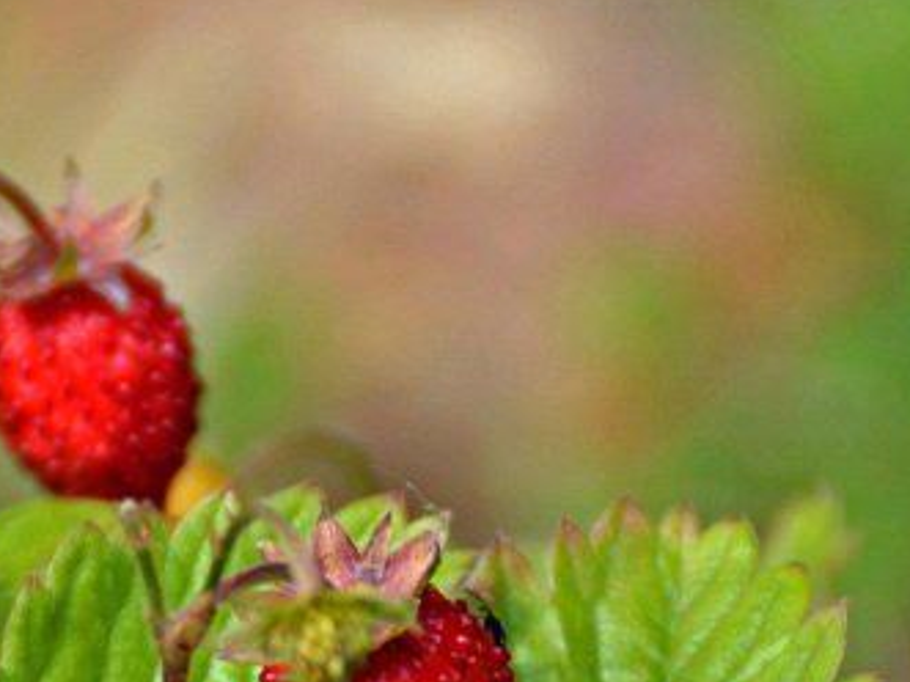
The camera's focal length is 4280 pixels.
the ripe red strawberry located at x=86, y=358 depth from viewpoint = 11 in
